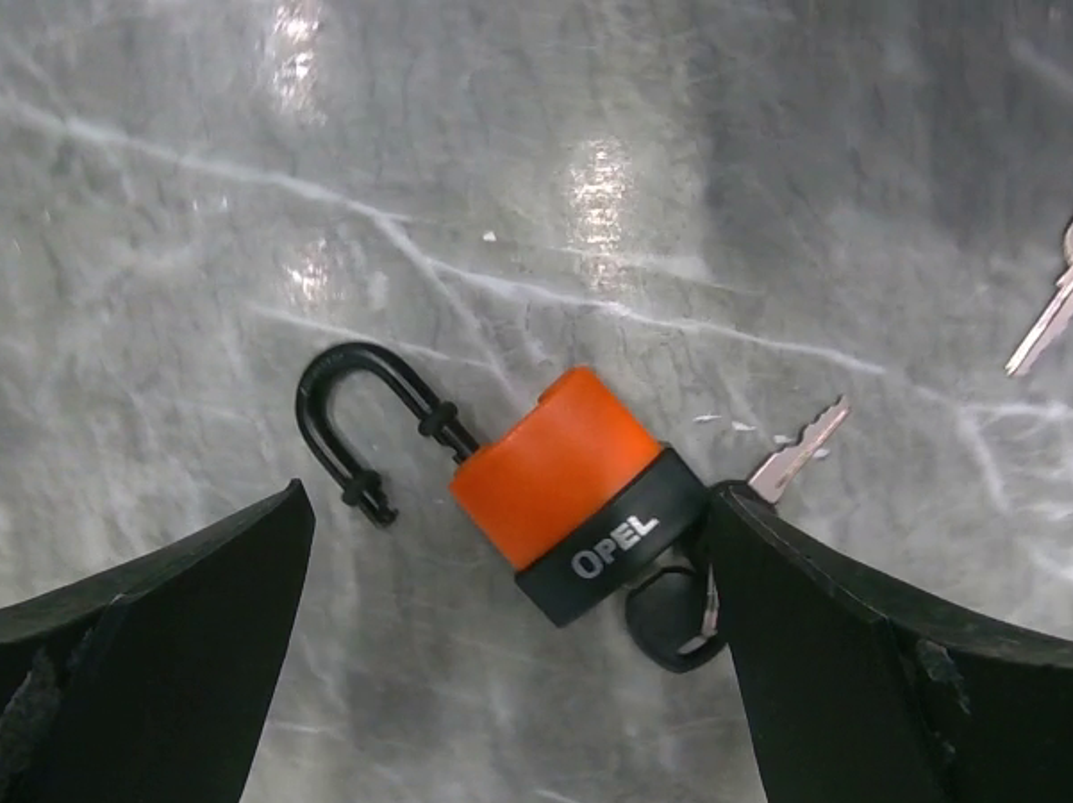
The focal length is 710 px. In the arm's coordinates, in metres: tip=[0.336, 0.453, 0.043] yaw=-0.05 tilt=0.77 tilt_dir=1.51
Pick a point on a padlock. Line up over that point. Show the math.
Padlock: pixel (579, 498)
Where the gripper would land: (505, 508)
Gap right in the picture ≈ 0.016 m
Gap up in the picture ≈ 0.003 m
Picture right, in the arm's axes = (cos(yaw), sin(yaw)) = (cos(-0.05), sin(-0.05)) = (0.999, -0.050)
Picture up, in the arm's axes = (-sin(yaw), cos(yaw)) = (0.050, 0.999)
Move = gap right × picture right + gap up × picture up = 0.016 × (0.999, -0.050) + 0.003 × (0.050, 0.999) = (0.016, 0.002) m
New position = tip + move = (0.336, 0.453) + (0.016, 0.002) = (0.352, 0.455) m
Length of the move = √(0.016² + 0.002²) = 0.016 m
Lined up before moving (within 0.02 m)? 0.016 < 0.02, so yes
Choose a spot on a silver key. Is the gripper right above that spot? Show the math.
Silver key: pixel (777, 471)
Where the gripper would land: (505, 508)
Gap right in the picture ≈ 0.066 m
Gap up in the picture ≈ 0.005 m
Picture right, in the arm's axes = (cos(yaw), sin(yaw)) = (cos(-0.05), sin(-0.05)) = (0.999, -0.050)
Picture up, in the arm's axes = (-sin(yaw), cos(yaw)) = (0.050, 0.999)
Move = gap right × picture right + gap up × picture up = 0.066 × (0.999, -0.050) + 0.005 × (0.050, 0.999) = (0.066, 0.002) m
New position = tip + move = (0.336, 0.453) + (0.066, 0.002) = (0.402, 0.455) m
Length of the move = √(0.066² + 0.002²) = 0.066 m
Lined up (within 0.02 m)? 0.066 ≥ 0.02, so no
